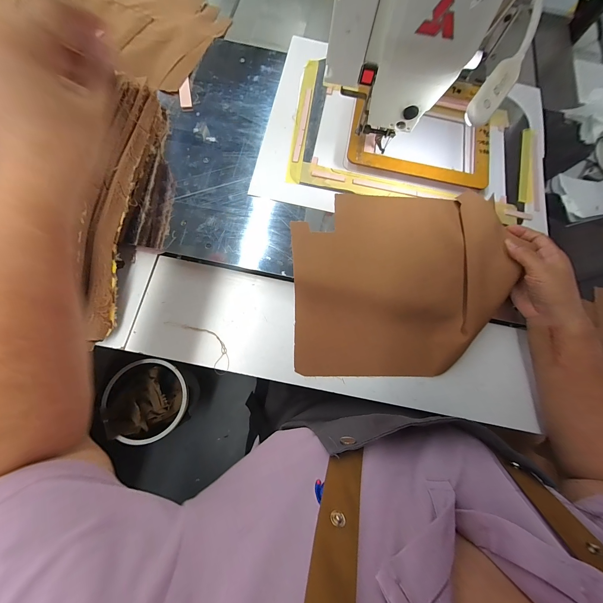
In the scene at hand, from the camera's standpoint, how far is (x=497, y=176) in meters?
0.472

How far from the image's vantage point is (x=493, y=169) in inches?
19.05

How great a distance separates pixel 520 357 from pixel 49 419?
1.851 ft

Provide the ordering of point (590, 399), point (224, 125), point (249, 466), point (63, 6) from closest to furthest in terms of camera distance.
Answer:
1. point (63, 6)
2. point (249, 466)
3. point (590, 399)
4. point (224, 125)

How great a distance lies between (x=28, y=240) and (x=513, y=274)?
51.0cm

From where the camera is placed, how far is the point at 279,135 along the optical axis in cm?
44.7

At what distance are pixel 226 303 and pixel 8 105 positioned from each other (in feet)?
0.898

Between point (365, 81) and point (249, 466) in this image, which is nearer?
point (249, 466)

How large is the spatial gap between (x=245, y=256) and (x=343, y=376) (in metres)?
0.232

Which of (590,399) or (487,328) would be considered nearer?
(590,399)

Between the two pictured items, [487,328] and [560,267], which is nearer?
[560,267]

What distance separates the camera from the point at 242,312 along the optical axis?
0.390m

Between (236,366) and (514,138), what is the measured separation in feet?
2.162

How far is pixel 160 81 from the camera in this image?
45.2 cm

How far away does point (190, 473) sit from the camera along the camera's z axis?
1.048 meters

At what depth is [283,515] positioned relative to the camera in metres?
0.182

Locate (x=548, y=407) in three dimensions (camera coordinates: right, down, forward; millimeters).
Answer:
(328, 141, 341)

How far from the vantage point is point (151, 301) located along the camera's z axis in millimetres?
385

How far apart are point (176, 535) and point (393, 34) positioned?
46.9cm

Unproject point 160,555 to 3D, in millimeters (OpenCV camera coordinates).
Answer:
(-86, 154, 156)

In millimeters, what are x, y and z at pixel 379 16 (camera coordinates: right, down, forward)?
(78, -284, 256)

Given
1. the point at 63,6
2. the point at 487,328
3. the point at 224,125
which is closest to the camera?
the point at 63,6

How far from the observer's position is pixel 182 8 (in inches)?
20.63
